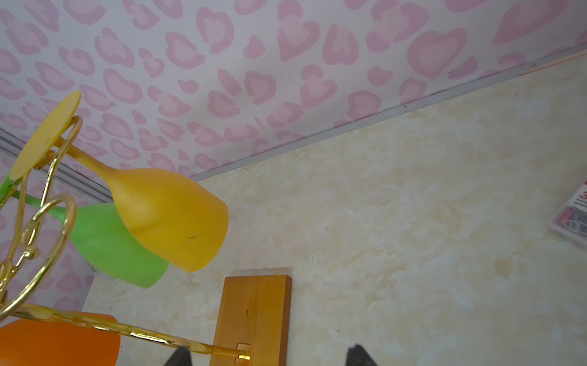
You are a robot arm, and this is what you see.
[INFO] pixel 362,258 range from camera: 39.2 cm
[INFO] pixel 252,168 depth (from camera): 59.5 cm
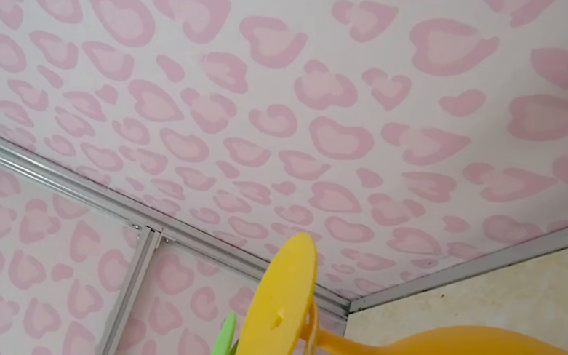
[INFO] pixel 502,251 range from camera: 63.9 cm
[INFO] pixel 484,267 depth (from camera): 65.3 cm
